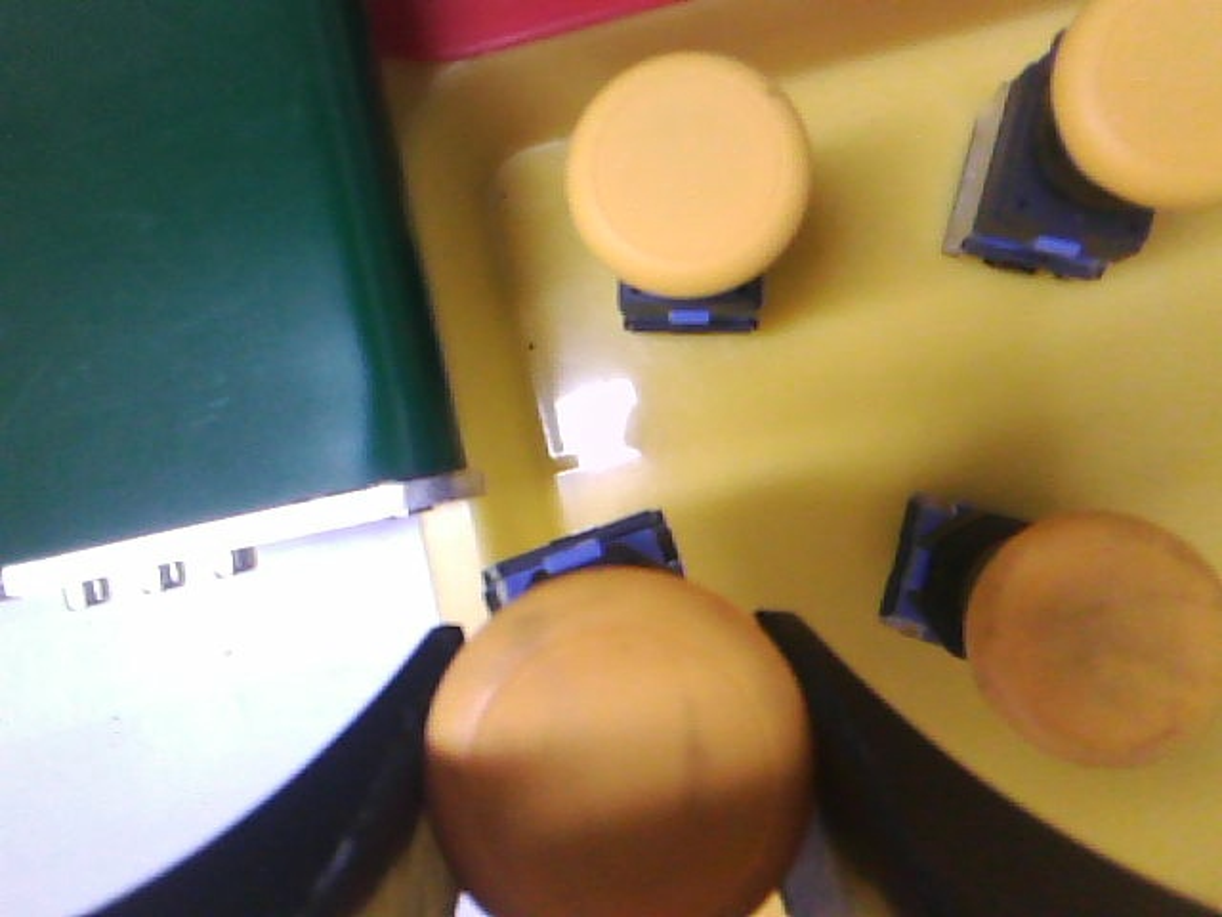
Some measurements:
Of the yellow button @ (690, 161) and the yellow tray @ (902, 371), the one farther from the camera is the yellow tray.
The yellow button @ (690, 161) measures 0.037 m across.
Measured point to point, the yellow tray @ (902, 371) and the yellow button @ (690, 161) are 0.094 m apart.
